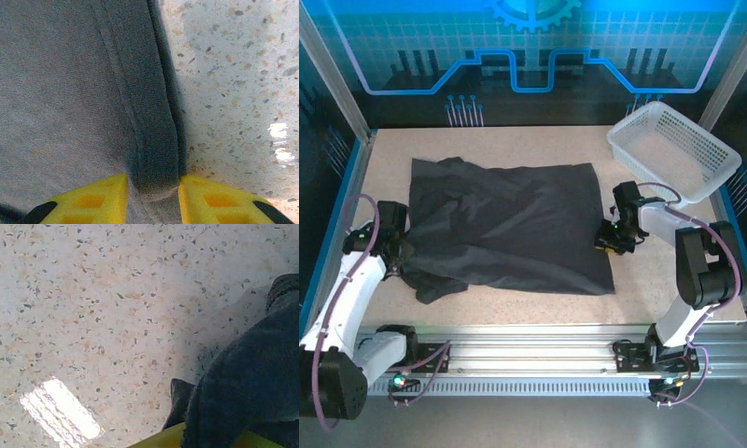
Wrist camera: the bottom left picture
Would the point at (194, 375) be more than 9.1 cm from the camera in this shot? Yes.
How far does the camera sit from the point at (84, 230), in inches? The depth is 8.3 in.
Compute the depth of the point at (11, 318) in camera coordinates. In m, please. It's 0.218 m away.
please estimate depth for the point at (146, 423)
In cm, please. I'd estimate 21.3 cm.
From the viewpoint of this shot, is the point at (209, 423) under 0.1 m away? Yes.
